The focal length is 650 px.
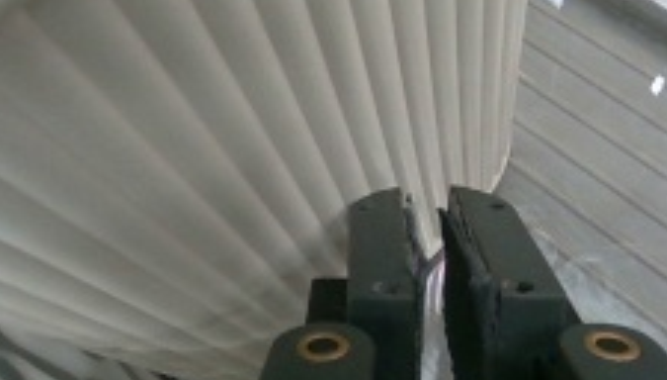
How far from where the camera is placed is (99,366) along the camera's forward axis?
0.150 m

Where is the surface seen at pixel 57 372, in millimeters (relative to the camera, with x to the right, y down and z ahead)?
(-63, 42, 150)

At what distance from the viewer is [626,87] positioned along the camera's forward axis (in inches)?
6.17

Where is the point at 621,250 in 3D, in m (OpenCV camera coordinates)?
(0.065, 0.014, 0.142)

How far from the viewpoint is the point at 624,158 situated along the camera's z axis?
0.150m

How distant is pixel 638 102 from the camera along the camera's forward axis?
15.5cm

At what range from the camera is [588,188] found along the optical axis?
0.488 feet

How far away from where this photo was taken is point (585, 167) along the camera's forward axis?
151 millimetres

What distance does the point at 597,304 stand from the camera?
0.454 feet

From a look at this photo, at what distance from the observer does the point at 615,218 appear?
14.5 centimetres

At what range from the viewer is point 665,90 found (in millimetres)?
155
